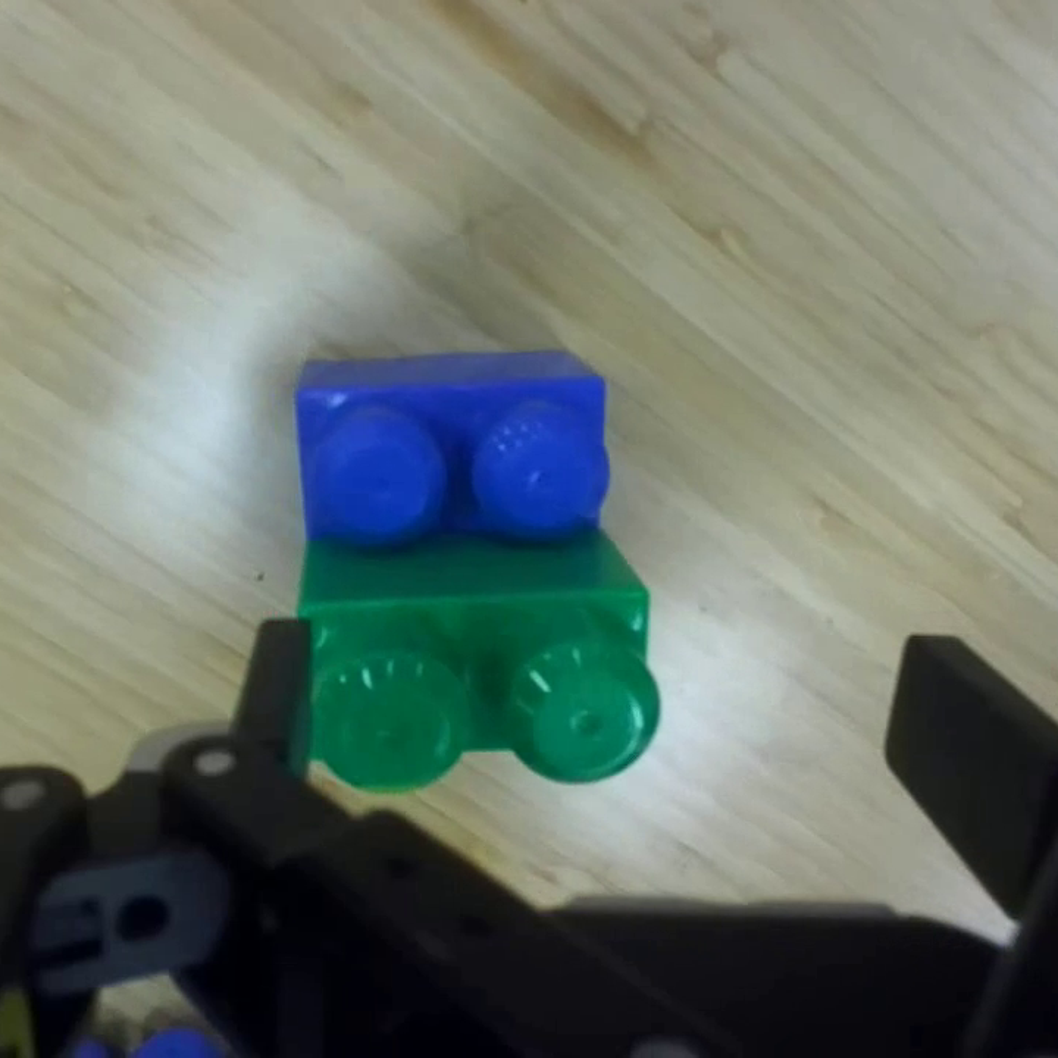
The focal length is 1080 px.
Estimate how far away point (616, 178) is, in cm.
23.5
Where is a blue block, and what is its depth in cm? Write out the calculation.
Position in the image: (451, 443)
Edges: (299, 454), (603, 441)
Span in the image = sqrt((603 - 299)^2 + (454 - 441)^2) = 304 px
Actual span ≈ 5.5 cm
Distance from the camera = focal length * actual span / span in the image = 1080 * 5.5 / 304 = 19.5 cm
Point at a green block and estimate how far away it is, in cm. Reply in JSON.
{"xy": [478, 634], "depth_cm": 18.3}
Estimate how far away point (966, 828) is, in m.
0.142
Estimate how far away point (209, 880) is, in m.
0.111
